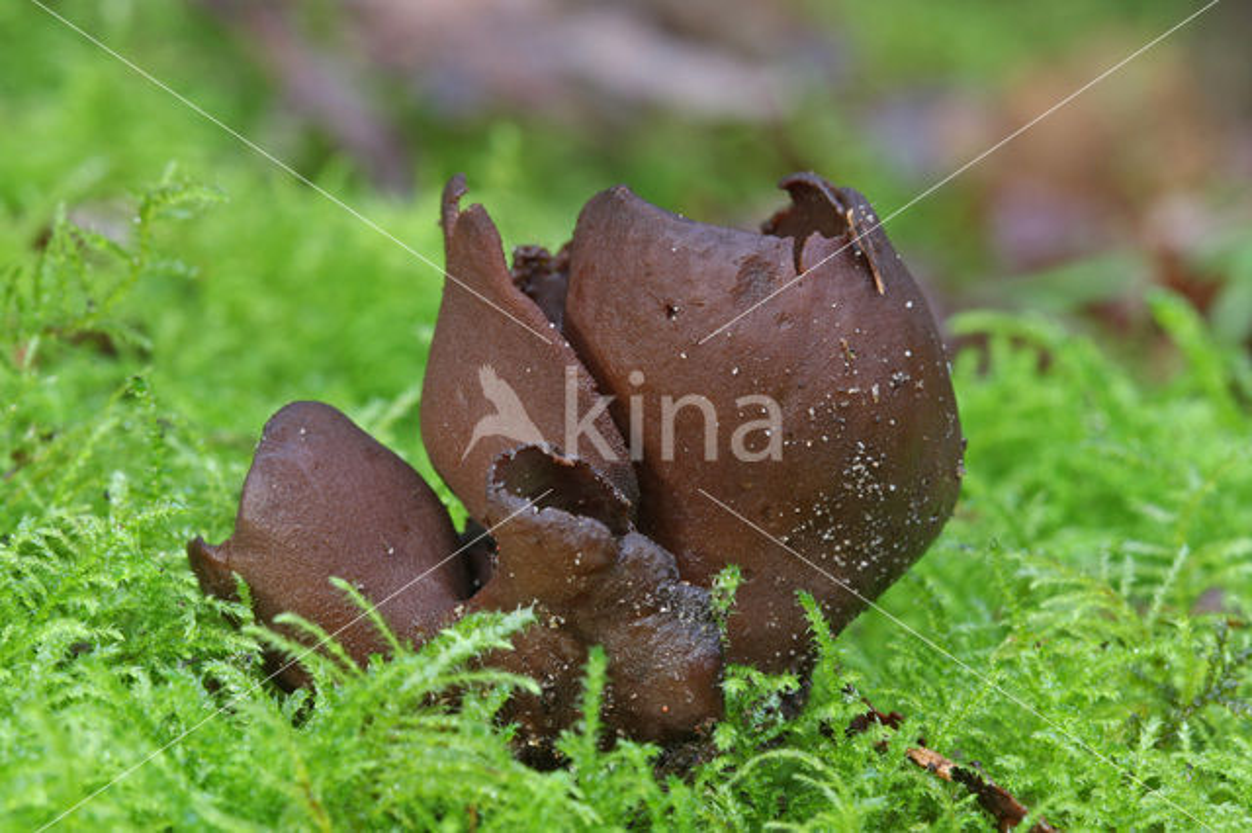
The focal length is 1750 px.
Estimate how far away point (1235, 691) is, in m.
0.176
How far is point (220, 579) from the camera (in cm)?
15.8
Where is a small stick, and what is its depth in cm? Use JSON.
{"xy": [863, 249], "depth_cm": 15.2}
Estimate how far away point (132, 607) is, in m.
0.163
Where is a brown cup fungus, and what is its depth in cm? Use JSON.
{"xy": [634, 468], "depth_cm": 15.6}
